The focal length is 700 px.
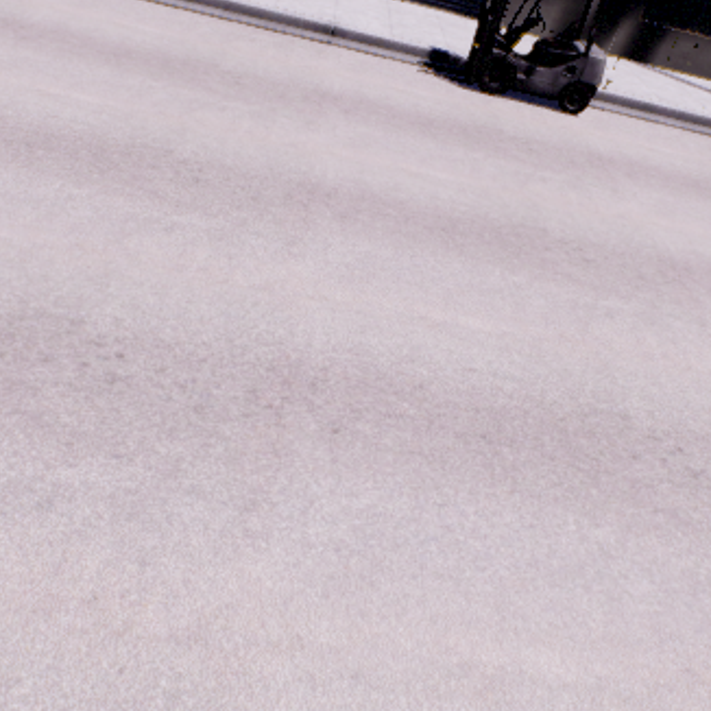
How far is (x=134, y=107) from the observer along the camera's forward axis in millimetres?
9747

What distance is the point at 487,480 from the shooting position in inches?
216

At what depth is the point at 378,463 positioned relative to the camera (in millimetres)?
5376

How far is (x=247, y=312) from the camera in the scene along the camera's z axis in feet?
21.5

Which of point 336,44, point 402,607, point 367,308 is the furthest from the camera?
point 336,44

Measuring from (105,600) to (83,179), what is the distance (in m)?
5.35

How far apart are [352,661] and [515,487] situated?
2.09m

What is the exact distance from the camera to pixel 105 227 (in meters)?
7.19

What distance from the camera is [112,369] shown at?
556 centimetres

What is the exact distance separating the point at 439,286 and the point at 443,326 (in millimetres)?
760

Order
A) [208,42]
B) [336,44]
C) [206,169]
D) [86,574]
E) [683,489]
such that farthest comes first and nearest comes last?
[336,44], [208,42], [206,169], [683,489], [86,574]

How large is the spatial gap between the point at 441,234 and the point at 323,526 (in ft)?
16.3

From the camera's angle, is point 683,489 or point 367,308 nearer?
point 683,489

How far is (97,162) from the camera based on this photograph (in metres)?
8.26

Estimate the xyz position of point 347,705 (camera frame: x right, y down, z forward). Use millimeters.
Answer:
(-41, 1968, 3827)

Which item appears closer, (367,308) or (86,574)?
(86,574)

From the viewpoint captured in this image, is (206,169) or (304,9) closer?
(206,169)

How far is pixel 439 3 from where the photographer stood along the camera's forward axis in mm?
18193

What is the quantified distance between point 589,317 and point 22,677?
6.54 m

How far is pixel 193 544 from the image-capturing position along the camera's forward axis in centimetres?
444

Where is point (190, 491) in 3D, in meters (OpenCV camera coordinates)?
(-1.13, 0.95, 4.77)

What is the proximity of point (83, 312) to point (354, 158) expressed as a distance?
17.2 feet

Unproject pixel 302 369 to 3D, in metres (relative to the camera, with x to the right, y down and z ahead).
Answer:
(-0.46, 0.13, 6.08)
